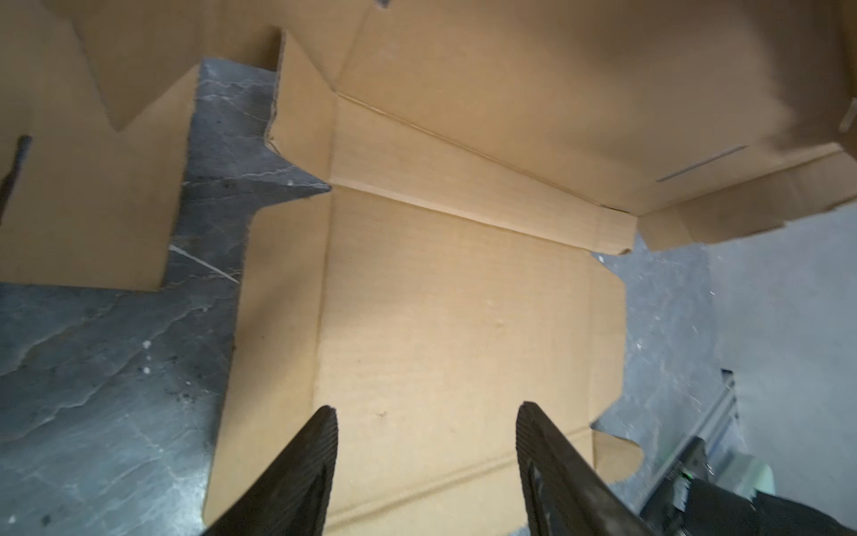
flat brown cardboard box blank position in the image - [440, 325]
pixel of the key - no key in this image
